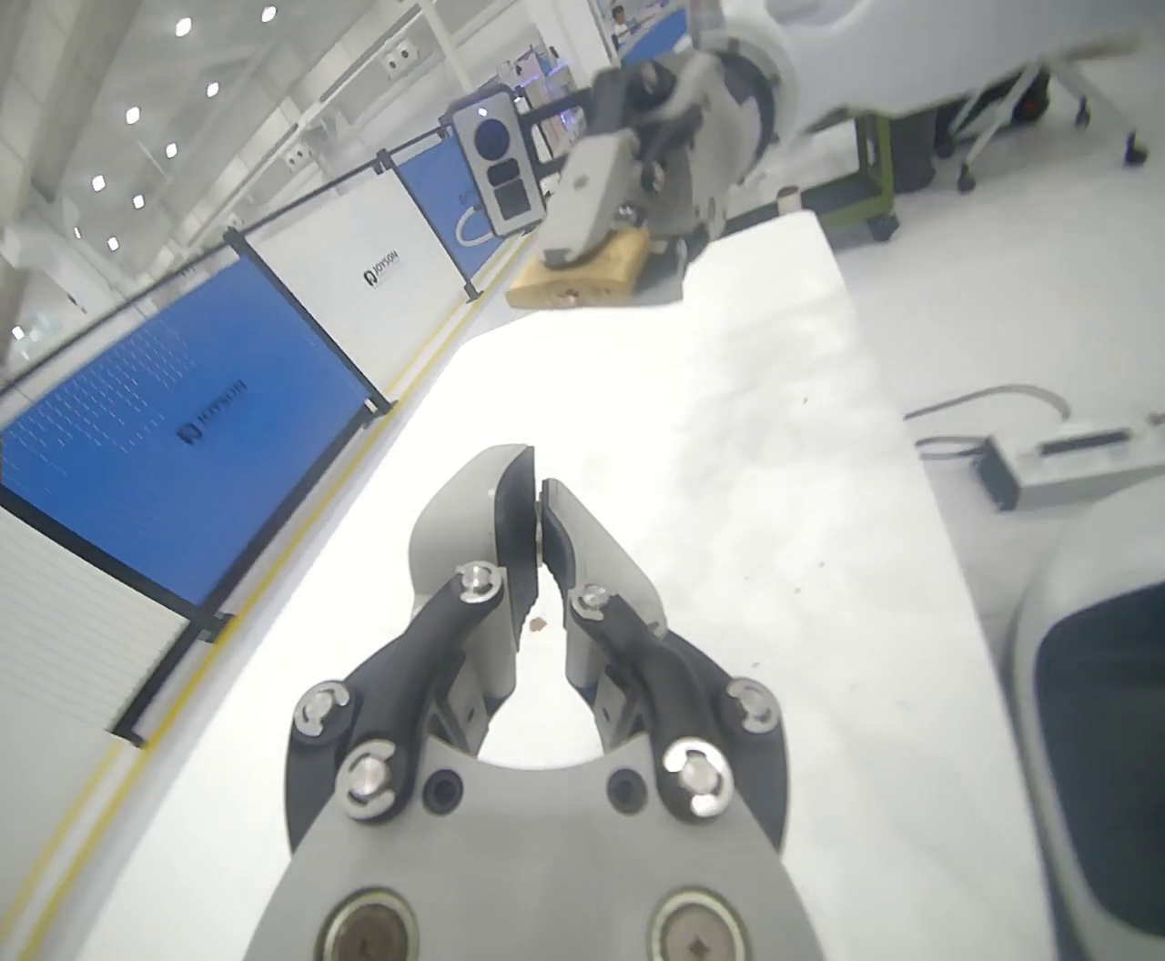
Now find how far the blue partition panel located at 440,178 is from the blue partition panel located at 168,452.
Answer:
288.8 centimeters.
